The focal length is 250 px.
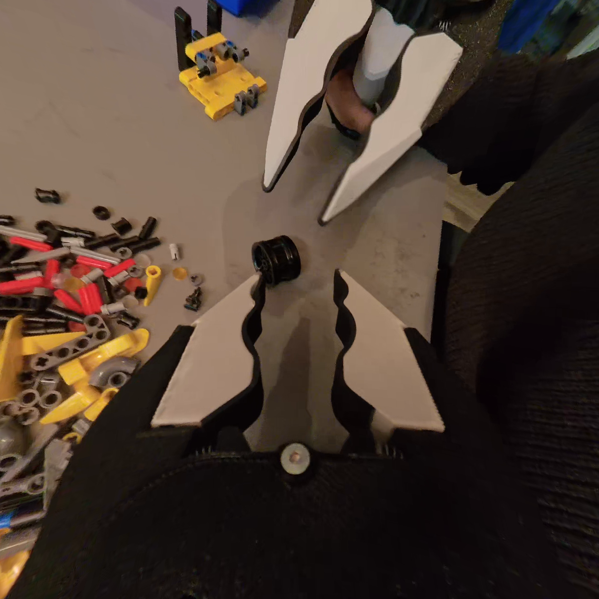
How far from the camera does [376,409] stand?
6.6 centimetres

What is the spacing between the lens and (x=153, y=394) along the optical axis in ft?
0.225

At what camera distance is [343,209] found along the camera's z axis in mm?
135

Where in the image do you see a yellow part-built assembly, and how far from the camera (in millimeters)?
(220, 81), 204 millimeters

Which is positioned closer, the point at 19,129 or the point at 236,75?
the point at 19,129

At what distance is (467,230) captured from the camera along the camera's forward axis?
1.595 meters

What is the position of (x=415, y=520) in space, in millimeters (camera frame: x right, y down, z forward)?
(20, 39, 44)

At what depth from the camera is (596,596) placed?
0.102 meters

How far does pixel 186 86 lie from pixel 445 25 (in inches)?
7.09

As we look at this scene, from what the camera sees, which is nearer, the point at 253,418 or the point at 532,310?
the point at 253,418

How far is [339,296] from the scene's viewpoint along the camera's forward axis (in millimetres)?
121

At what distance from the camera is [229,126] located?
0.204 metres

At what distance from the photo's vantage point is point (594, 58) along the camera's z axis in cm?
21.4

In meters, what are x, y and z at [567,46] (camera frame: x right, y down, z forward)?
(2.840, -2.678, 2.662)

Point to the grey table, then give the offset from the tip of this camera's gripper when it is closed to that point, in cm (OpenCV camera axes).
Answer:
[382, 259], offset (7.3, -2.1, 6.8)

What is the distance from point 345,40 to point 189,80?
140mm

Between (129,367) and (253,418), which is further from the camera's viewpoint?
(129,367)

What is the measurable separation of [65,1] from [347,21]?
0.223 m

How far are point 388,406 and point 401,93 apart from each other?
0.142 m
